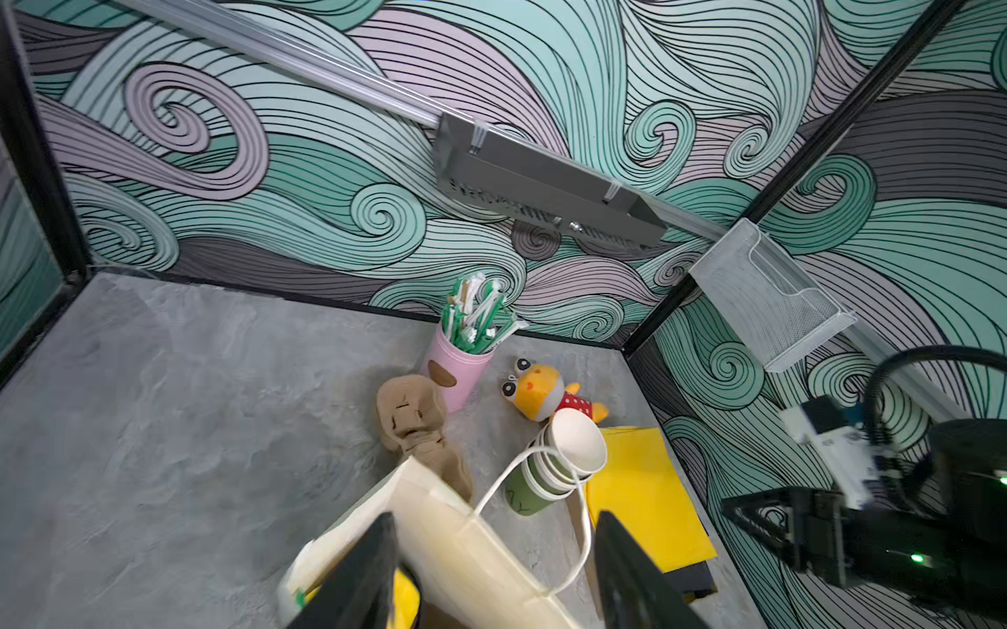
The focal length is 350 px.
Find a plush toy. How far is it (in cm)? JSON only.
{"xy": [536, 391], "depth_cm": 68.3}
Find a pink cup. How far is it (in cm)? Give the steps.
Position in the image: (452, 368)
Edge pixels: (423, 358), (476, 383)
Size in the image = sqrt((476 - 423)^2 + (383 - 358)^2) = 59 px
Actual size: about 9.8 cm
Depth = focal length * actual size / size in the image = 350 * 9.8 / 59 = 58.1 cm
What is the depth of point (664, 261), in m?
0.886
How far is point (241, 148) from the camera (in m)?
0.528
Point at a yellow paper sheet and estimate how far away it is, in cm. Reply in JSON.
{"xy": [638, 490], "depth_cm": 63.5}
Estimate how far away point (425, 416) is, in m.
0.582
